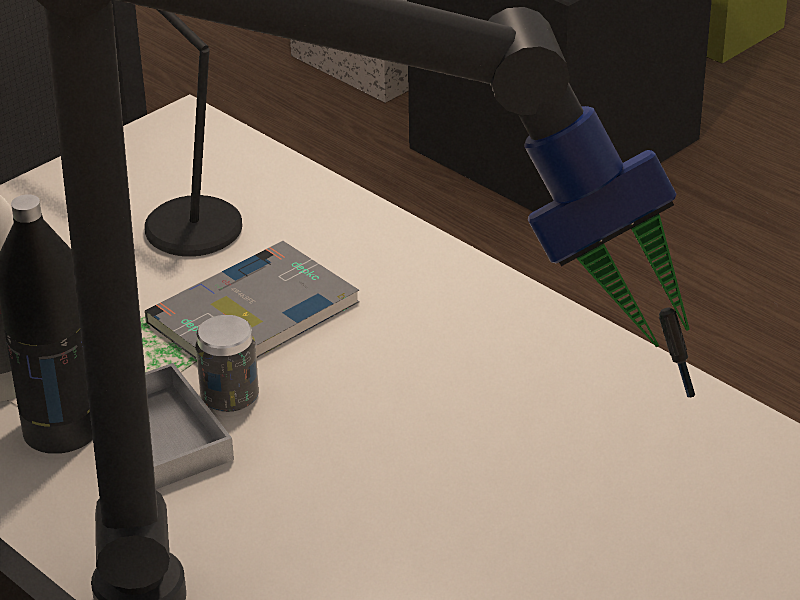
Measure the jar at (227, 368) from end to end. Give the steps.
Physical size ≈ 11.1 cm
Edge pixels: (222, 315), (231, 410)
Apparent size = √((231 − 222)² + (410 − 315)²) = 95 px
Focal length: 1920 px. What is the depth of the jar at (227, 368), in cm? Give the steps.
Distance from the camera = focal length × physical size / apparent size = 1920 × 11.1 / 95 = 224.3 cm
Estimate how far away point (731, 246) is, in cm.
354.2
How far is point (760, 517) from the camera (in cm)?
206.6
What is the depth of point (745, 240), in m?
3.557
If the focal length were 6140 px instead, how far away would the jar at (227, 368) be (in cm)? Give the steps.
Distance from the camera = focal length × physical size / apparent size = 6140 × 11.1 / 95 = 717.4 cm
